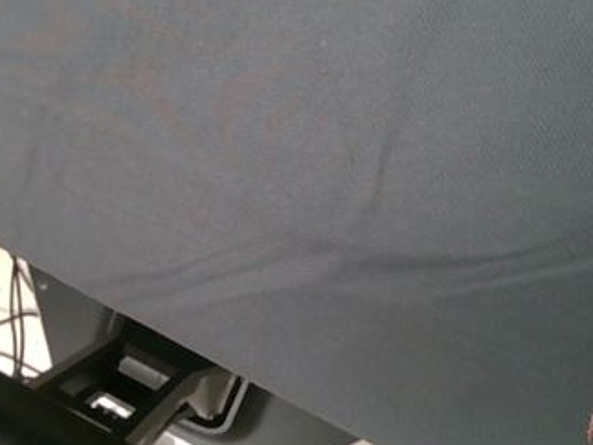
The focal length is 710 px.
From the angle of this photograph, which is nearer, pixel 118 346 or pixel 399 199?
pixel 399 199

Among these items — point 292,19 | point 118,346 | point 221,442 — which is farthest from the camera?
point 221,442

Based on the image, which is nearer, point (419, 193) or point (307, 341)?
point (419, 193)

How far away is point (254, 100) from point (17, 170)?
0.099 metres

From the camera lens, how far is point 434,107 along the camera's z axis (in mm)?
214

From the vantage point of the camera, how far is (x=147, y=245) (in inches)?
10.00

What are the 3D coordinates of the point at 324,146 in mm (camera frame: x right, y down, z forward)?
(8, -24, 226)

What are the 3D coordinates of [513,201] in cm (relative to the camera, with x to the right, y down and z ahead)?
(6.3, -0.6, 21.9)

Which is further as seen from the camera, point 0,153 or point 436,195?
point 0,153

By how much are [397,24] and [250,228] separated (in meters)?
0.081

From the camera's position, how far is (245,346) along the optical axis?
0.851 ft

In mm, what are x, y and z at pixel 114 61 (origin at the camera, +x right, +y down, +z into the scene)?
(-61, -54, 231)

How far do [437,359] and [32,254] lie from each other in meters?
0.157

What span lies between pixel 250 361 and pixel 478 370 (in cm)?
7.9

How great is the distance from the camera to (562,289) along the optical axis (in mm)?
225

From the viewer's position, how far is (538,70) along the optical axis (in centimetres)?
20.5

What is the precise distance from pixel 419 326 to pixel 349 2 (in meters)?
0.106

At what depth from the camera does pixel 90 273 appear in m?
0.265

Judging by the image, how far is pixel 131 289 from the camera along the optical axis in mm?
263

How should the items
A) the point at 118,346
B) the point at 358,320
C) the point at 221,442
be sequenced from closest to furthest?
1. the point at 358,320
2. the point at 118,346
3. the point at 221,442

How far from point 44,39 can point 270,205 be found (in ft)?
0.318

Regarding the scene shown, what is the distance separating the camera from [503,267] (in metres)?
0.226

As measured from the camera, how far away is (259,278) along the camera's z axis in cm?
24.8
